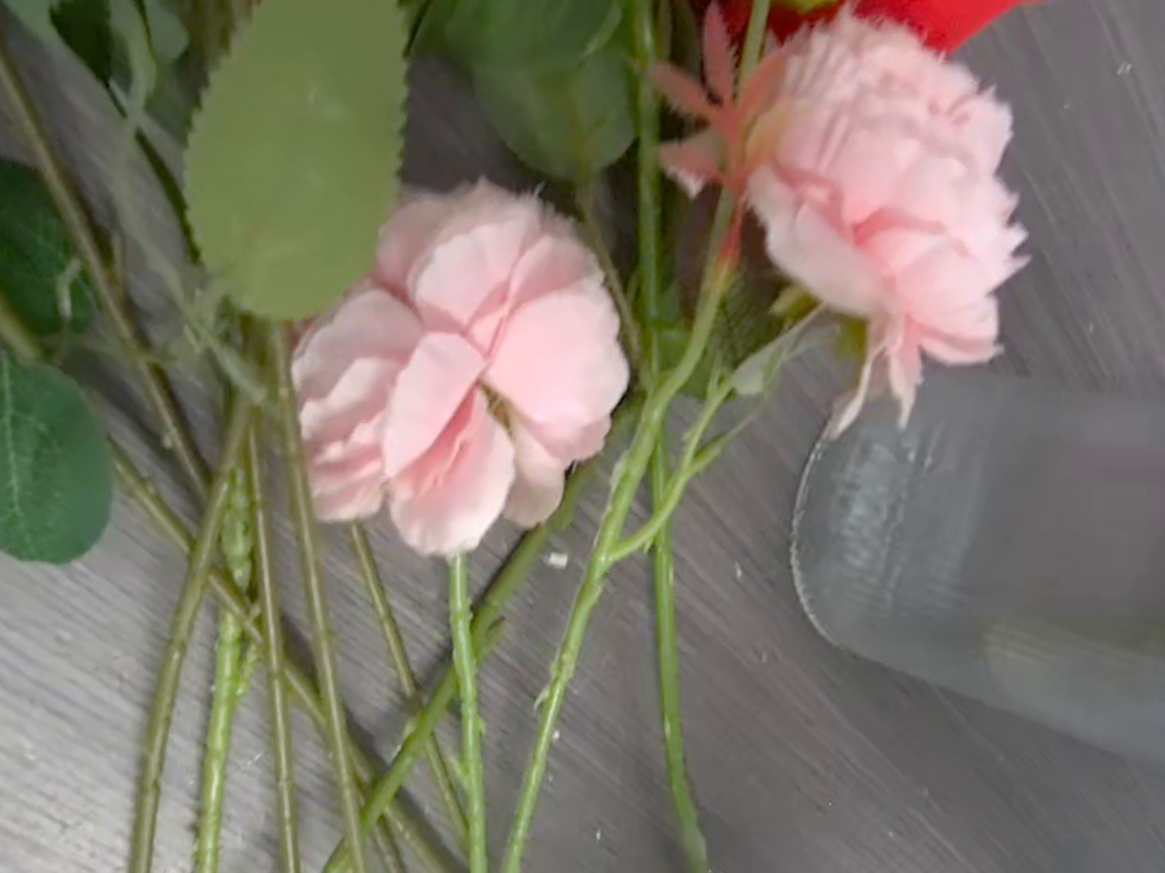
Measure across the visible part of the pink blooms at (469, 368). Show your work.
True span ≈ 6.7 cm
Opposite edges: (361, 519), (571, 227)
Span in pixels = sqrt((571 - 361)^2 + (519 - 227)^2) = 360 px
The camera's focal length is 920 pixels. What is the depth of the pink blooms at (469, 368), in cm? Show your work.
Depth = focal length * true span / span in pixels = 920 * 6.7 / 360 = 17.1 cm
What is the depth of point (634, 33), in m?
0.191
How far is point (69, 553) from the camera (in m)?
0.175
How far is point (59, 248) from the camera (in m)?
0.170
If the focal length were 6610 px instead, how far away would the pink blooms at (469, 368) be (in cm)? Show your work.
Depth = focal length * true span / span in pixels = 6610 * 6.7 / 360 = 123.0 cm
